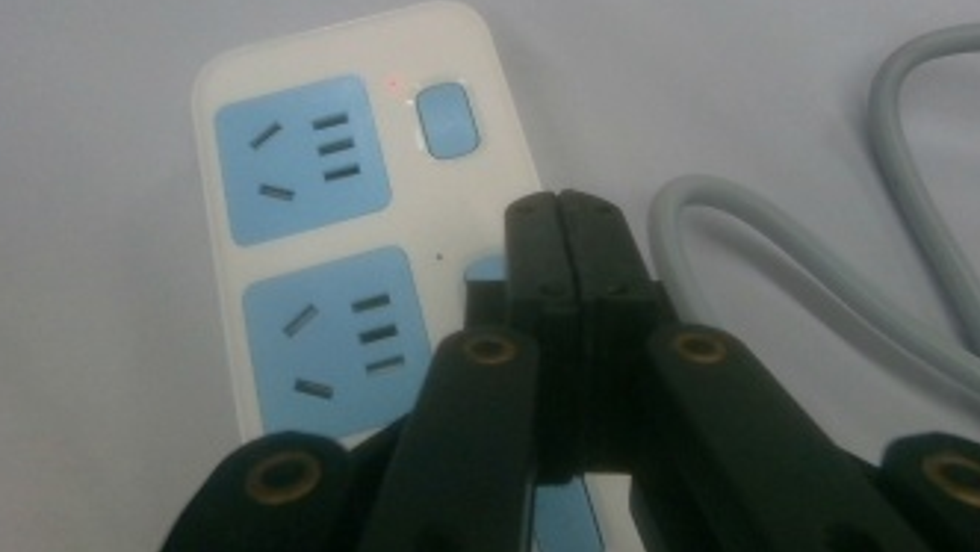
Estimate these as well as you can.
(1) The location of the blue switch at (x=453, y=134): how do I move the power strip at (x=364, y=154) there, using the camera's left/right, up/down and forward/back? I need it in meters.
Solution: 0.019 m right, 0.005 m up, 0.002 m forward
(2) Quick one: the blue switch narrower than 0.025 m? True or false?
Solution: True
